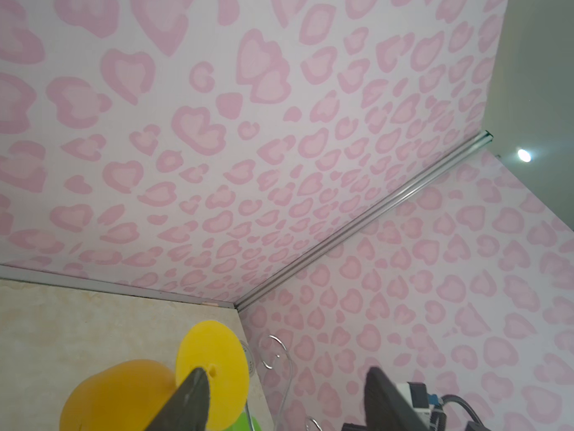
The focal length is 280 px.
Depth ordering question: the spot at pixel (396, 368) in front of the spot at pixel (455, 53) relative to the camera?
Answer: no
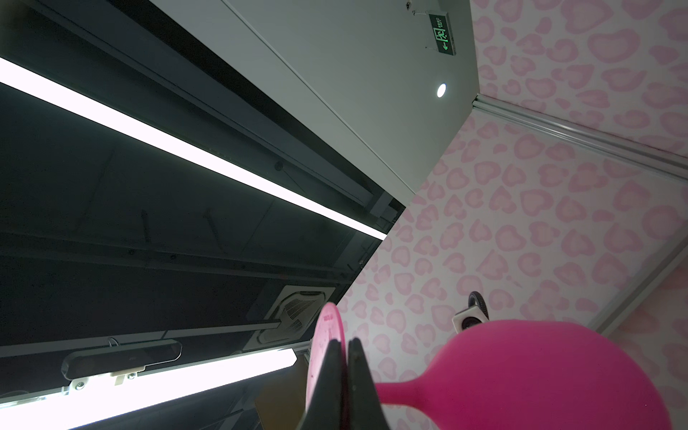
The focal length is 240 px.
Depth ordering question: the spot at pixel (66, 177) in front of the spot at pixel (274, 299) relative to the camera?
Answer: yes
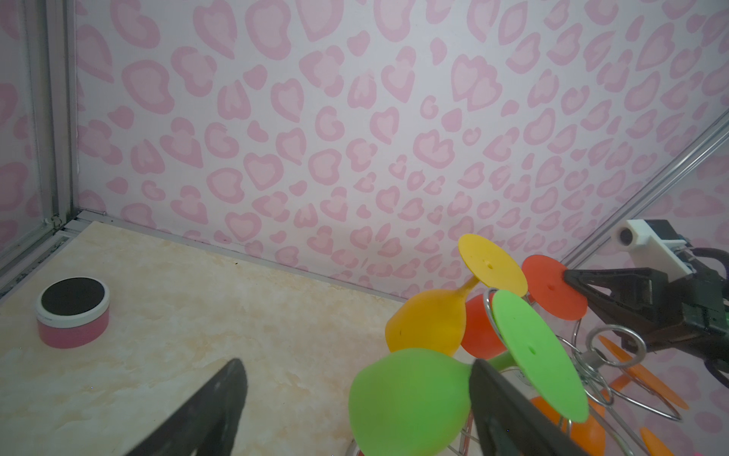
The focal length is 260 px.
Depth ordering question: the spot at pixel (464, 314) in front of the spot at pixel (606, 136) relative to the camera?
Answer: yes
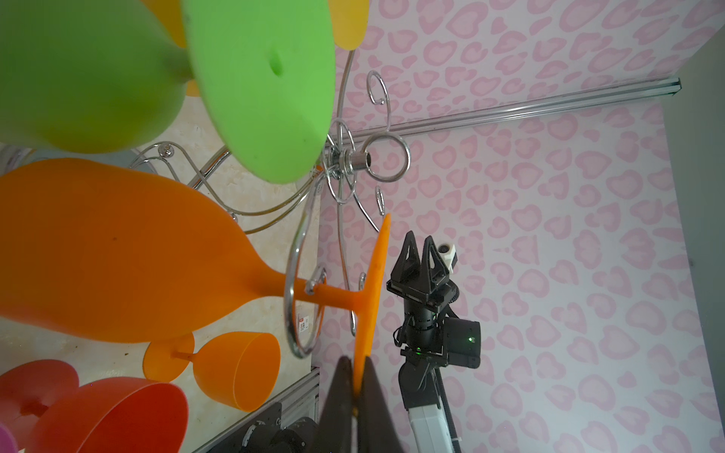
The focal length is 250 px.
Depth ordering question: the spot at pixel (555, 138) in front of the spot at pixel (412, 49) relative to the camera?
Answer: no
